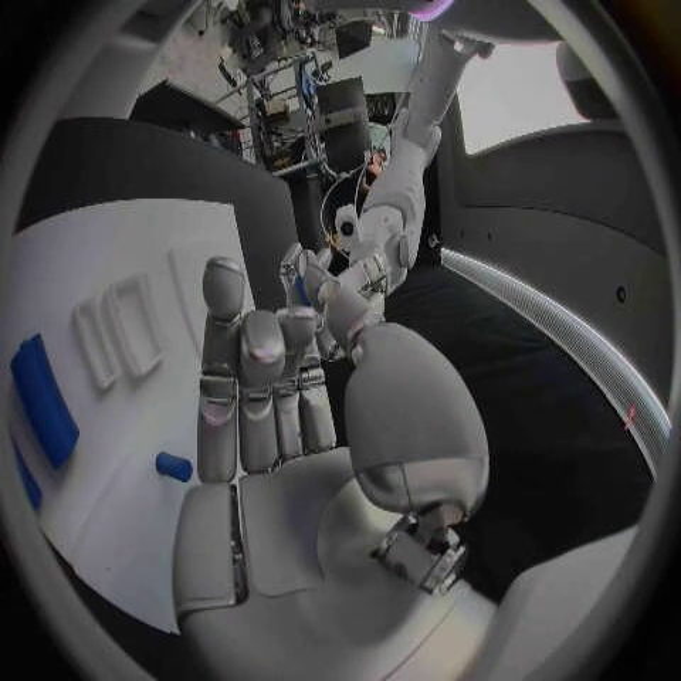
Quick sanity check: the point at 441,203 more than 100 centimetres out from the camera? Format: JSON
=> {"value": true}
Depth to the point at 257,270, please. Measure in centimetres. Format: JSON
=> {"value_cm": 37.1}
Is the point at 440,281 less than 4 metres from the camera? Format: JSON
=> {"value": true}
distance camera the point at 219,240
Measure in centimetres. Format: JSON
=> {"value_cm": 24.3}
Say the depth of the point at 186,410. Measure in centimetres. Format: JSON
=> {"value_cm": 16.7}
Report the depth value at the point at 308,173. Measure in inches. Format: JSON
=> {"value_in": 46.7}
